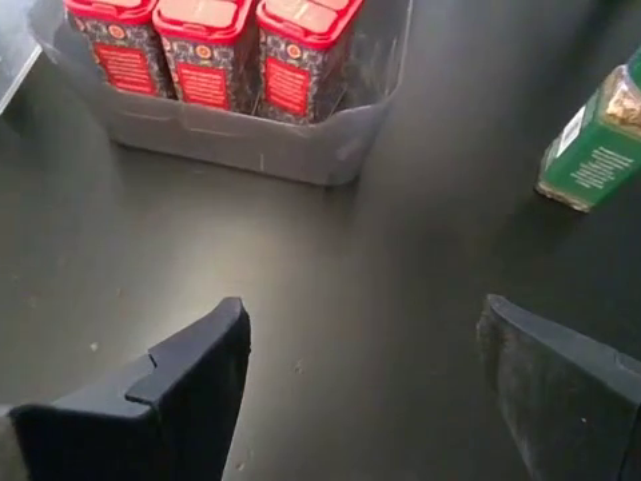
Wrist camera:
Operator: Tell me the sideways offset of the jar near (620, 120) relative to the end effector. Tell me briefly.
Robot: Roughly 6.1 inches right for the jar near (620, 120).
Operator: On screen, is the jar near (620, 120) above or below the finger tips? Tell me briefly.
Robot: The jar near (620, 120) appears above the finger tips in the photo.
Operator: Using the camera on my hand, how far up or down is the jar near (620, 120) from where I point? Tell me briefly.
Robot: Should be 1.5 inches up.
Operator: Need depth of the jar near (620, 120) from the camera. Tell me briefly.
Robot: Looks like 9.4 inches.
